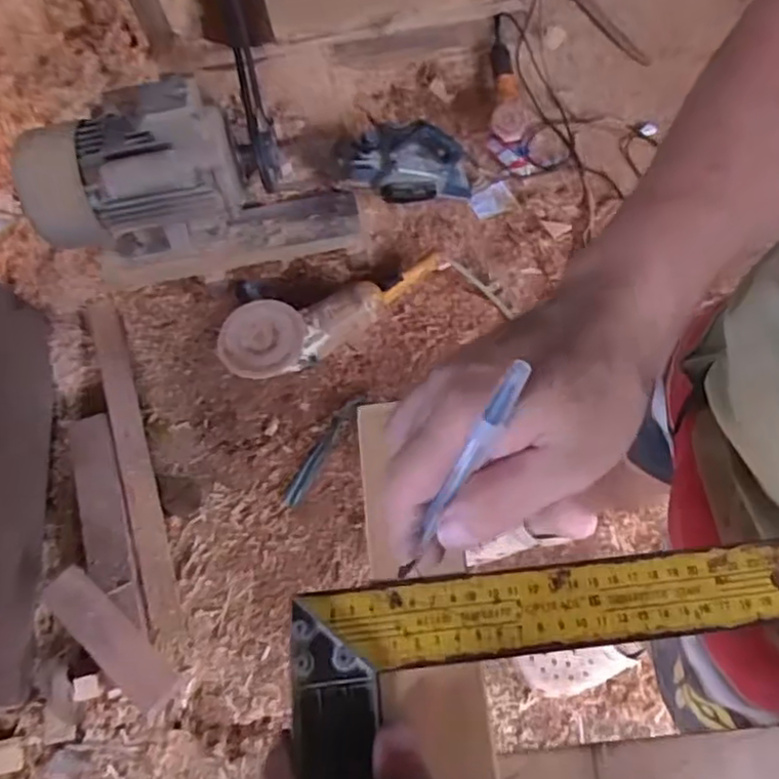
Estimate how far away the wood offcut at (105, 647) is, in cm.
116.7
